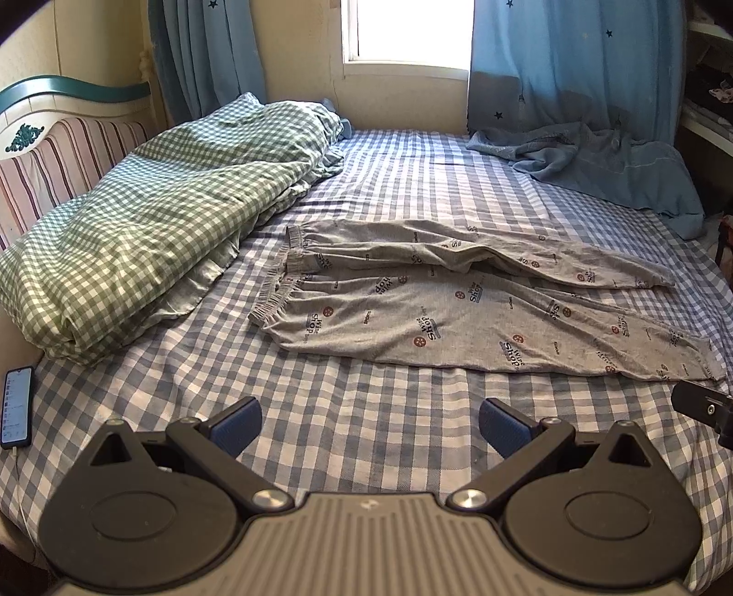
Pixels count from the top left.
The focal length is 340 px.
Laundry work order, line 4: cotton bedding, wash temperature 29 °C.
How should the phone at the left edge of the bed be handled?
Grip it gently by its sides and take care not to tug the cable plugged into it.
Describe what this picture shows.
A gripper faces a bed with a checked sheet, where a pair of grey printed trousers is laid out beside a bunched-up green and white checked duvet, with blue curtains around a bright window behind.
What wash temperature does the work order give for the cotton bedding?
The work order gives a wash temperature of 29 °C.
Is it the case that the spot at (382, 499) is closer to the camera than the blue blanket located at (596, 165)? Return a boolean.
True
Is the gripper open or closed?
Open, with nothing held
